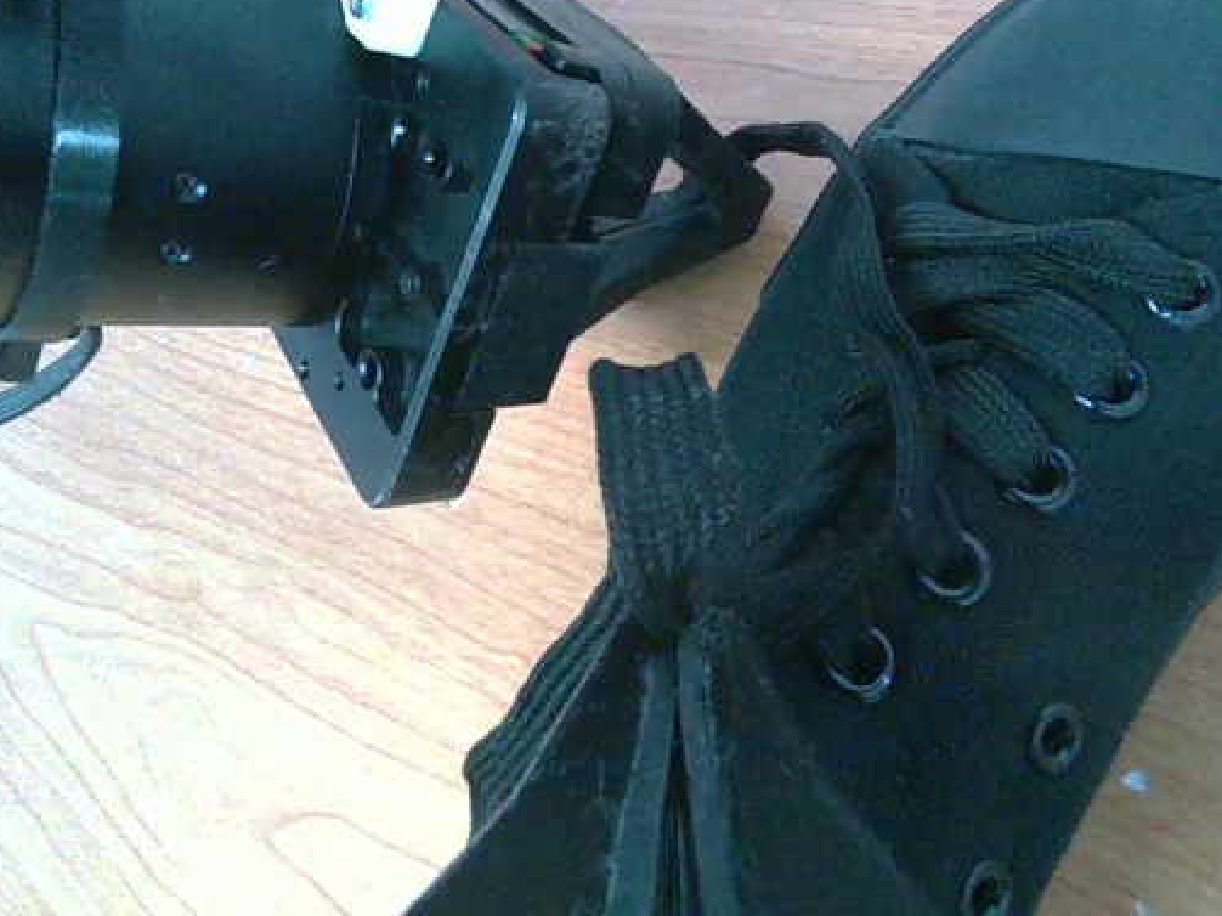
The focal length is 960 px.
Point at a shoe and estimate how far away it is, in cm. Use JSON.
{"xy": [1016, 411], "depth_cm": 12.1}
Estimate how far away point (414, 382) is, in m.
0.127
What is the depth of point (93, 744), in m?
0.231
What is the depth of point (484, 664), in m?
0.197
